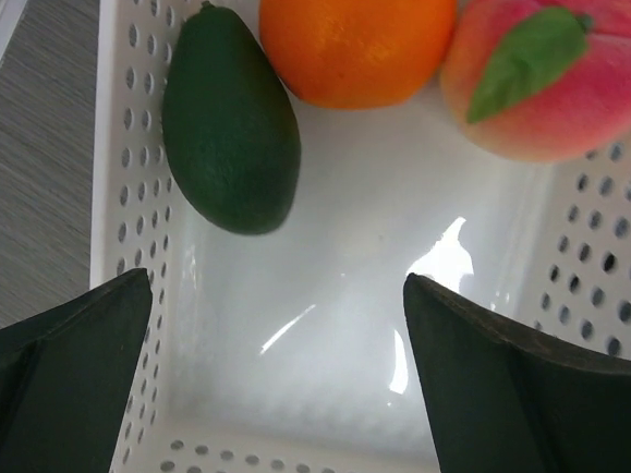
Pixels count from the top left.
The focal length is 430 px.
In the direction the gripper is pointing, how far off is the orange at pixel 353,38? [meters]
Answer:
0.066 m ahead.
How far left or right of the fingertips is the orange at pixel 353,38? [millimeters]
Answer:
It comes to 27 mm to the right.
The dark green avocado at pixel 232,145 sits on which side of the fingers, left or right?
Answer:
From what I can see, left.
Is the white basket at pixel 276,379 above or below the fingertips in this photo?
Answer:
The white basket at pixel 276,379 appears below the fingertips in the photo.
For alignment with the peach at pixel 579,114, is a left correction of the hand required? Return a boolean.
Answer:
false
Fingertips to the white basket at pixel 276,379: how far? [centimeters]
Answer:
Something like 12.4 cm.
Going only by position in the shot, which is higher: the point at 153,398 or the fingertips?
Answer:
The fingertips are higher in the shot.
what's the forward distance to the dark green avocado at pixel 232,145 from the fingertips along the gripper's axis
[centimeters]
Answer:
Looks like 5.2 cm.
